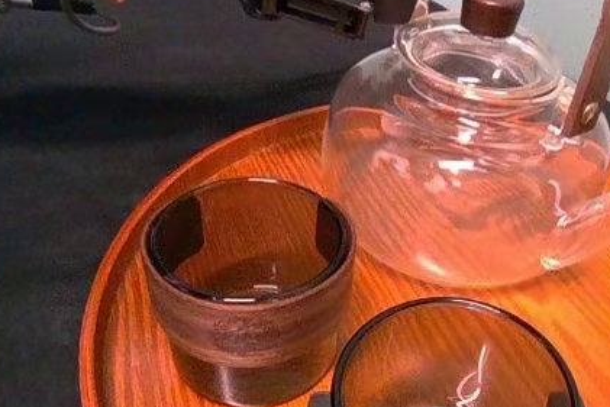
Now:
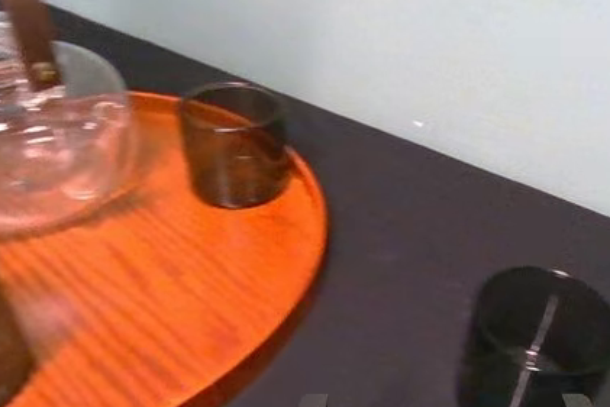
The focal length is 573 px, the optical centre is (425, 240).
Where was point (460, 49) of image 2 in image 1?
out of view
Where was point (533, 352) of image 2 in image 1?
out of view
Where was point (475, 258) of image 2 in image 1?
out of view
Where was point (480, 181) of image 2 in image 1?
out of view
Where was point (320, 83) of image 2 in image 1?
out of view
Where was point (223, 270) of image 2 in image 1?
out of view
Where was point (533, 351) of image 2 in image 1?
out of view
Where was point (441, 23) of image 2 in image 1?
out of view
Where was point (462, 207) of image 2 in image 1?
out of view
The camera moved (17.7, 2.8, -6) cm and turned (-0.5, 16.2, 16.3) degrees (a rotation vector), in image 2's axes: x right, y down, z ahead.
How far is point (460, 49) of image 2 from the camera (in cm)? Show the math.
Same point in image 1: out of view, so can't triangulate
Depth ≈ 43.4 cm
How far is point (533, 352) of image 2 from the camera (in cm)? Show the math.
Same point in image 1: out of view, so can't triangulate
Depth ≈ 30.5 cm
